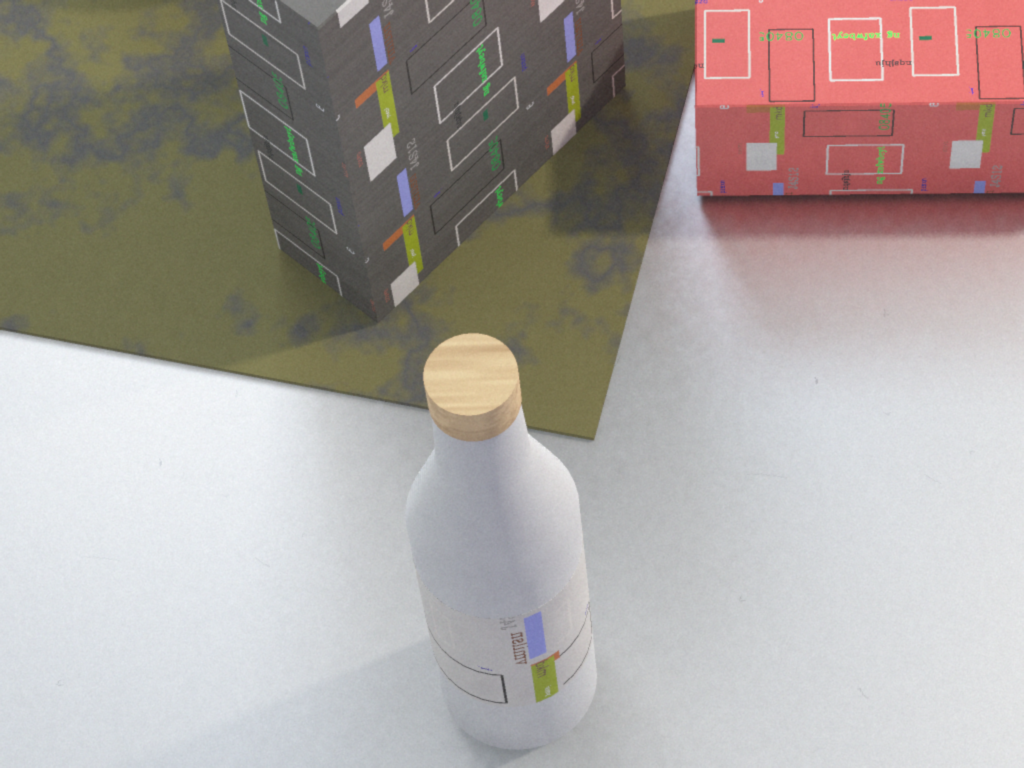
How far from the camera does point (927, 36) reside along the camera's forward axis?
46.82 inches

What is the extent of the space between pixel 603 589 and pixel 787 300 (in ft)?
0.493

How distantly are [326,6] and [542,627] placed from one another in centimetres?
23.2

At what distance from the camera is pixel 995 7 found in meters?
1.194

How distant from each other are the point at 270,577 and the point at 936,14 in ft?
1.148

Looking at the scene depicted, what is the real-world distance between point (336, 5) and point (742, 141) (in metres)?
0.221

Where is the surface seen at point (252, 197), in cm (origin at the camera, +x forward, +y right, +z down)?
(125.1, -11.0, -7.9)

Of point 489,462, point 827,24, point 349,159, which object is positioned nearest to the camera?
point 489,462

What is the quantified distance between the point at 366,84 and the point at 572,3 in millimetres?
127

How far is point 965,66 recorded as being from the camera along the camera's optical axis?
3.873 ft

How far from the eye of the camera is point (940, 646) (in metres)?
1.129

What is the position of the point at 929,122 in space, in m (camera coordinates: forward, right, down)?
(1.184, 0.167, -0.105)

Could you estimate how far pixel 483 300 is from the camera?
1.217 meters

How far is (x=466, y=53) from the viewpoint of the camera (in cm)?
113.8

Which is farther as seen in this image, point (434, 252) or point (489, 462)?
point (434, 252)

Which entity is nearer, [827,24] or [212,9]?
[827,24]

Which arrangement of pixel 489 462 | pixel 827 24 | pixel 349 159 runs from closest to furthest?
1. pixel 489 462
2. pixel 349 159
3. pixel 827 24

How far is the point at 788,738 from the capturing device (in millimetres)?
1114

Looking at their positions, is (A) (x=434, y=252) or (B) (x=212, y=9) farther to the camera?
(B) (x=212, y=9)

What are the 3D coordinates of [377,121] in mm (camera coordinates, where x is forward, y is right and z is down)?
(1114, -51, -99)

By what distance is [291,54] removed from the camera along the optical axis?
3.528ft

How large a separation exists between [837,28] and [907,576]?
8.84 inches

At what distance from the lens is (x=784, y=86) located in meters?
1.182
